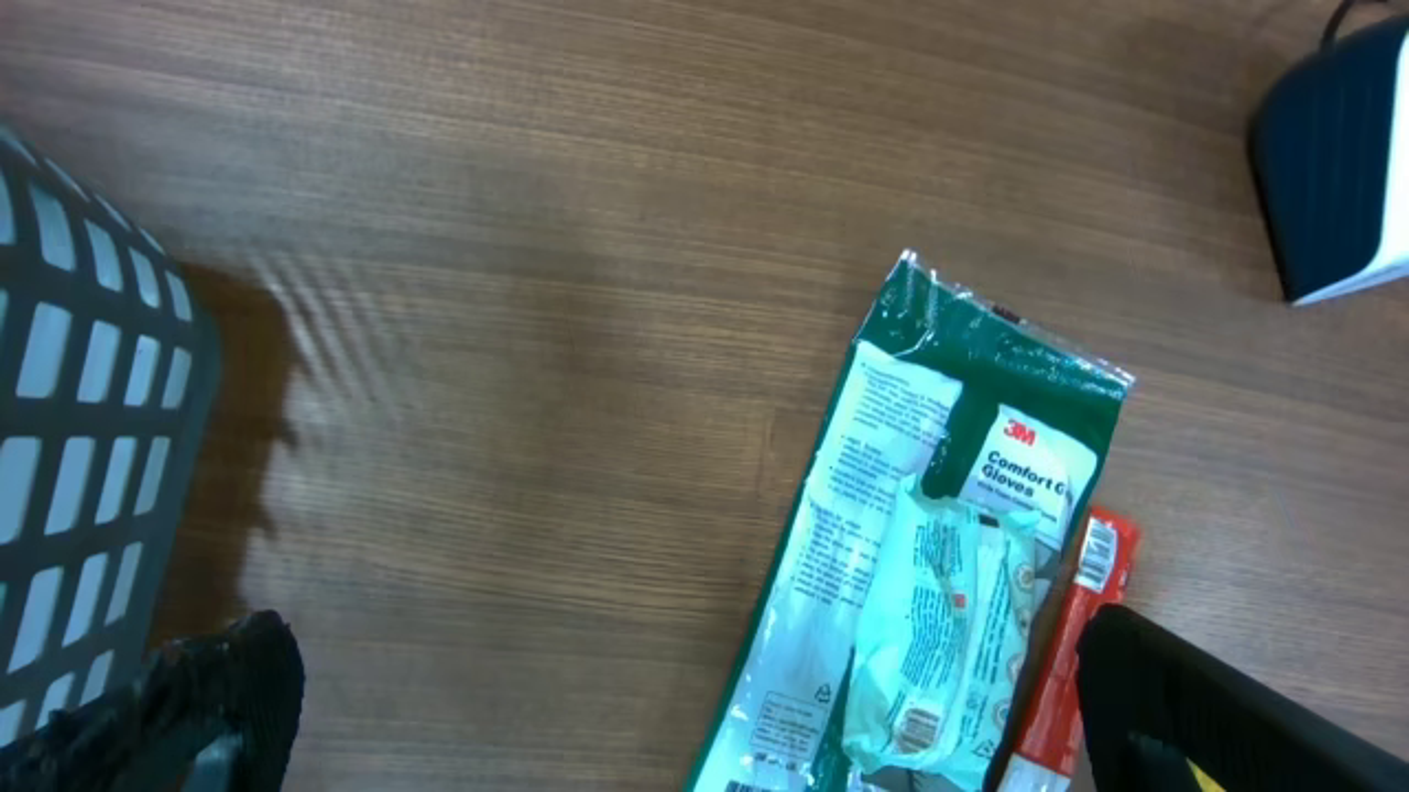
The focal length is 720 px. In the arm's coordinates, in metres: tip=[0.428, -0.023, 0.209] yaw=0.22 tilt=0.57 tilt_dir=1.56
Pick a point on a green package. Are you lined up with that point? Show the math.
Green package: pixel (976, 408)
Going straight down, the gripper lands at: (631, 524)
Error right in the image ≈ 0.155 m
Error up in the image ≈ 0.052 m
Image right, in the arm's axes = (cos(yaw), sin(yaw)) = (cos(0.22), sin(0.22)) = (0.976, 0.218)
Image up, in the arm's axes = (-sin(yaw), cos(yaw)) = (-0.218, 0.976)
Move = error right × image right + error up × image up = 0.155 × (0.976, 0.218) + 0.052 × (-0.218, 0.976) = (0.140, 0.085) m
Target = tip + move = (0.428, -0.023) + (0.140, 0.085) = (0.568, 0.062) m
Length of the move = √(0.140² + 0.085²) = 0.164 m
Lined up (within 0.02 m)? 0.164 ≥ 0.02, so no
